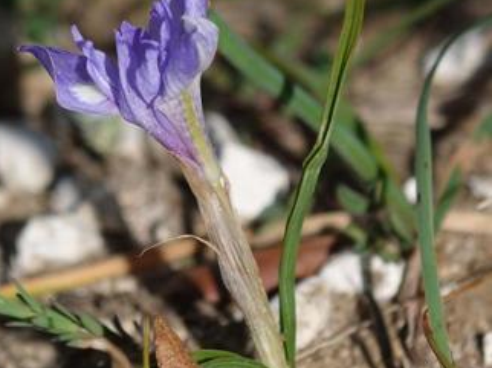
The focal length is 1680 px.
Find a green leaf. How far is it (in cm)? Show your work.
Location: (312, 119)
Edge pixels: (211, 19), (413, 217)
Size in pixels = √((413 - 211)² + (217 - 19)²) = 283 px
Real size ≈ 5.7 cm
Depth = focal length × real size / size in pixels = 1680 × 5.7 / 283 = 33.8 cm
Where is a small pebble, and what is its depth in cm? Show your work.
Location: (248, 171)
Edge pixels: (210, 115), (269, 205)
Size in pixels = √((269 - 210)² + (205 - 115)²) = 108 px
Real size ≈ 2.4 cm
Depth = focal length × real size / size in pixels = 1680 × 2.4 / 108 = 37.3 cm
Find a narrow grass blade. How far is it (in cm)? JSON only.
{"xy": [324, 130], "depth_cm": 28.8}
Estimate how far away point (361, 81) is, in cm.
41.3
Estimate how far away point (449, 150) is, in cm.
37.6
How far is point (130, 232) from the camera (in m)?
0.378
